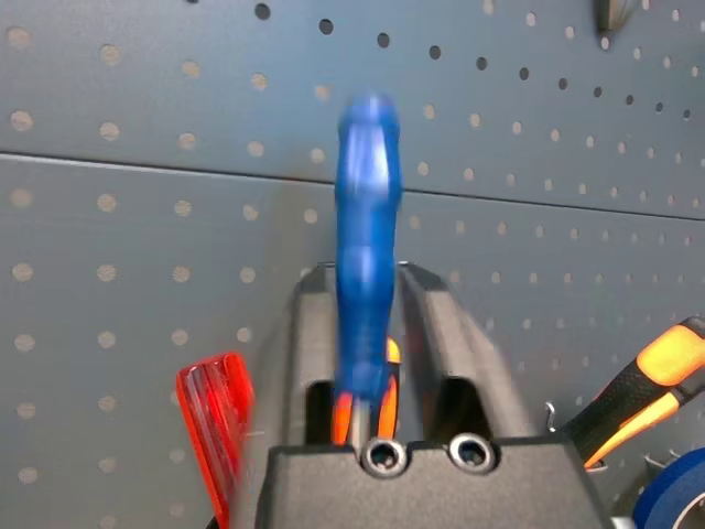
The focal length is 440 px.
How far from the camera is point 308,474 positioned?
87 millimetres

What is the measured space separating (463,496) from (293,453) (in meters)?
0.035

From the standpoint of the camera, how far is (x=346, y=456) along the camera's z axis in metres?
0.090

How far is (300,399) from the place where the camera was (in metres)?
0.115

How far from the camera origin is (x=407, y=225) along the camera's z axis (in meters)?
0.194

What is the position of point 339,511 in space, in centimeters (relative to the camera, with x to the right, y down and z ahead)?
(-0.2, 4.6, 8.0)

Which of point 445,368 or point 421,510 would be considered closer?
point 421,510

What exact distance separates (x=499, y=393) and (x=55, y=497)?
16.1 cm

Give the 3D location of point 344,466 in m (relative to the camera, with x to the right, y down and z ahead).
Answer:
(-0.001, 0.041, 0.088)

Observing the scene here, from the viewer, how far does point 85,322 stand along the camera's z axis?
15.4cm

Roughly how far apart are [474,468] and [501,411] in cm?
2.6

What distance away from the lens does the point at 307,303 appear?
15.1 cm

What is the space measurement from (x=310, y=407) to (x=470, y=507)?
4.9 centimetres

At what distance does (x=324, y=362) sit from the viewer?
0.127m

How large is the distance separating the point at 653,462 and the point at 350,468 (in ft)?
0.983

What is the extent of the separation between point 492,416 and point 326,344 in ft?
0.170

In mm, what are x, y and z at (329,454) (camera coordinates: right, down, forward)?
(-4, 39, 90)

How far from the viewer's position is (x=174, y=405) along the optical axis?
169 millimetres

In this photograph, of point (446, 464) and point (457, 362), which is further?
point (457, 362)

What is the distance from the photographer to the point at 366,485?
8.5 centimetres

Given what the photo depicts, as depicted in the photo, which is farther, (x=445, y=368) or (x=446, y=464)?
(x=445, y=368)
